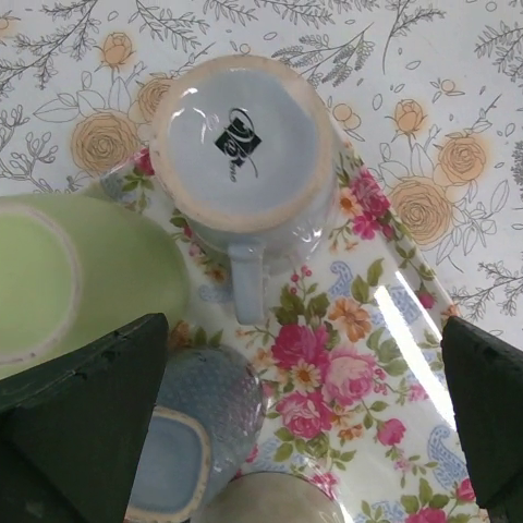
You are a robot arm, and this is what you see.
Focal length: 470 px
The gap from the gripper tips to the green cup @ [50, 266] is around 8.8 cm.
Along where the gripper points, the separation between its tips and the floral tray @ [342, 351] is 4.9 cm.
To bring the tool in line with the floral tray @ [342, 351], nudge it right.
